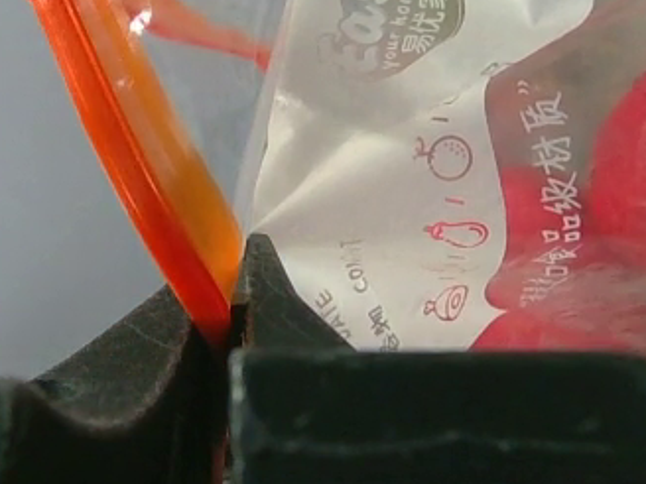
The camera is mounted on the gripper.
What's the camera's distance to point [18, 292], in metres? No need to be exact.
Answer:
about 0.68 metres
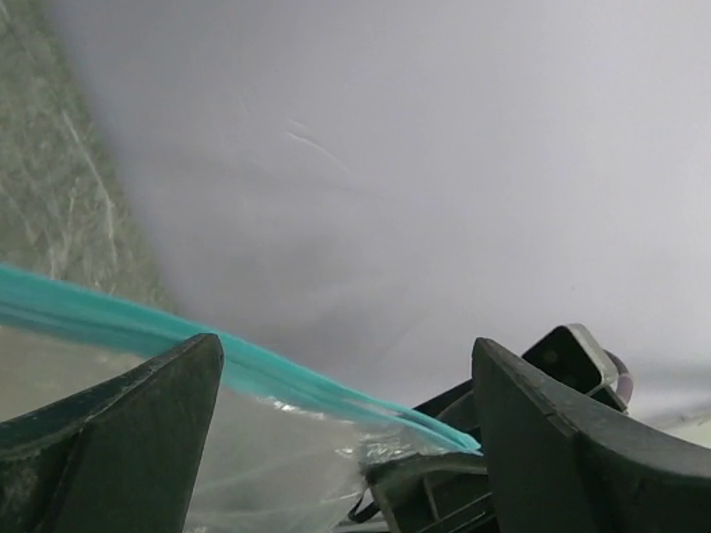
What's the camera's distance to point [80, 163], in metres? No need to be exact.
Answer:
about 0.52 metres
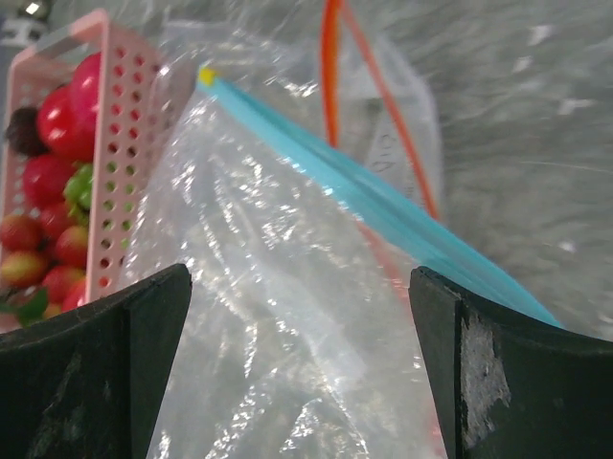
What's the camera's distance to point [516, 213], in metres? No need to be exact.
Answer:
about 0.19 metres
